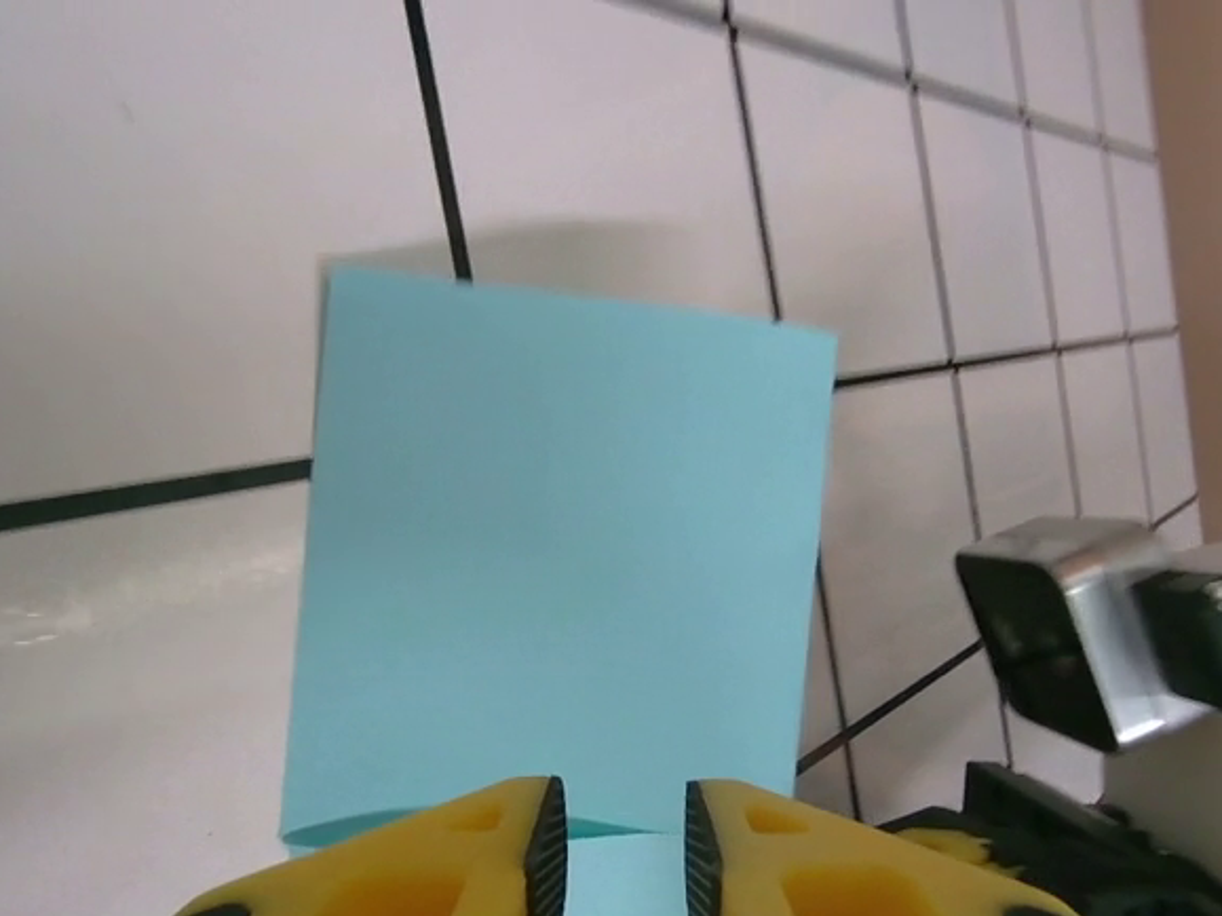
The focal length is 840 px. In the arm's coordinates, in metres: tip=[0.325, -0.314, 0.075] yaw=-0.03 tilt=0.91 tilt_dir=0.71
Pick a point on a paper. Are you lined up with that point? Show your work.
Paper: at (566, 551)
Going straight down, the gripper lands at: (353, 740)
Offset right in the image ≈ 0.031 m
Offset up in the image ≈ 0.033 m
Image right, in the arm's axes = (cos(yaw), sin(yaw)) = (cos(-0.03), sin(-0.03)) = (1.000, -0.030)
Image up, in the arm's axes = (-sin(yaw), cos(yaw)) = (0.030, 1.000)
Move = offset right × image right + offset up × image up = 0.031 × (1.000, -0.030) + 0.033 × (0.030, 1.000) = (0.032, 0.032) m
New position = tip + move = (0.325, -0.314) + (0.032, 0.032) = (0.357, -0.282) m
Distance to move = √(0.032² + 0.032²) = 0.045 m
Lined up (within 0.02 m)? 0.045 ≥ 0.02, so no
